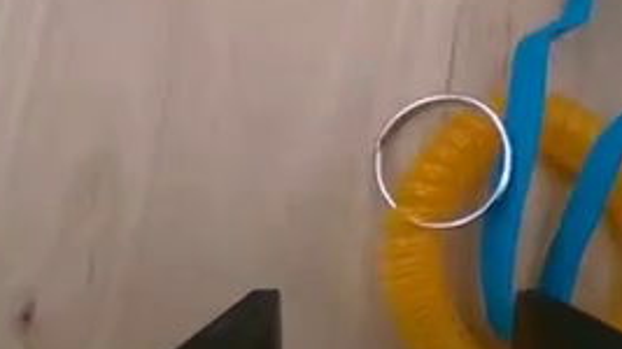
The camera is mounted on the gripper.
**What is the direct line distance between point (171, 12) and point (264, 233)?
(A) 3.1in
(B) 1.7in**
(B)

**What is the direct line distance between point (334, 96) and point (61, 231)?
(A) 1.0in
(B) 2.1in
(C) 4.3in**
(B)

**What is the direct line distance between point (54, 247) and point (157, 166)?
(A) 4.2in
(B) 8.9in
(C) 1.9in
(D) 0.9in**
(D)

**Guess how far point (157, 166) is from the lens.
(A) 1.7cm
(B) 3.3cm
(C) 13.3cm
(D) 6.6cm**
(C)

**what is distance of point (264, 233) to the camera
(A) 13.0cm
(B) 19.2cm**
(A)

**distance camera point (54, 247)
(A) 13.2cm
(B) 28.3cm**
(A)

